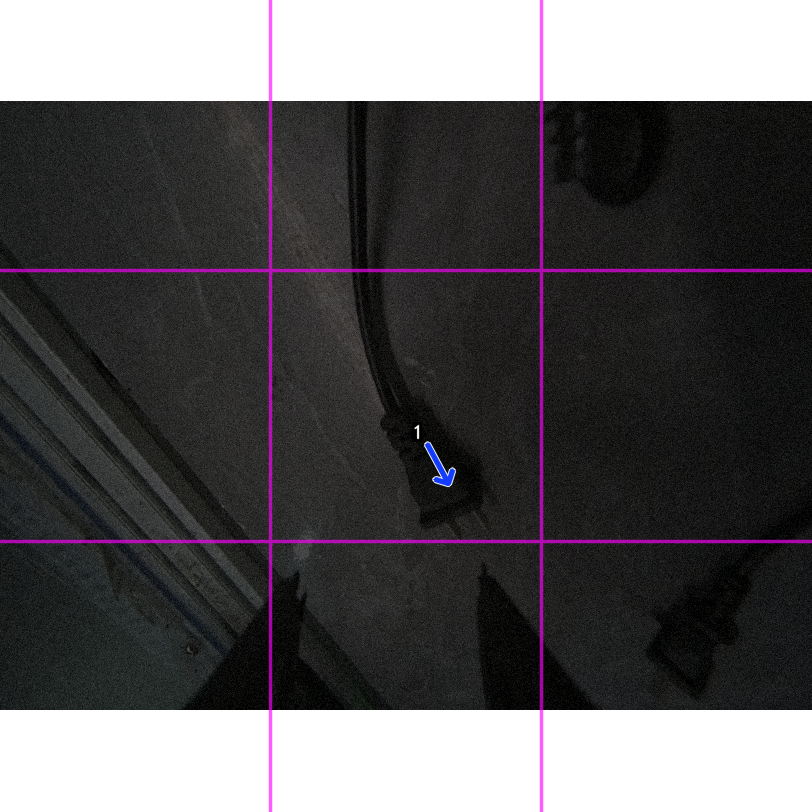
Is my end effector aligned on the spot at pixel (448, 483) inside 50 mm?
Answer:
Yes.
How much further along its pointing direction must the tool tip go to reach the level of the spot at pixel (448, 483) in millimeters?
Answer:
40 mm.
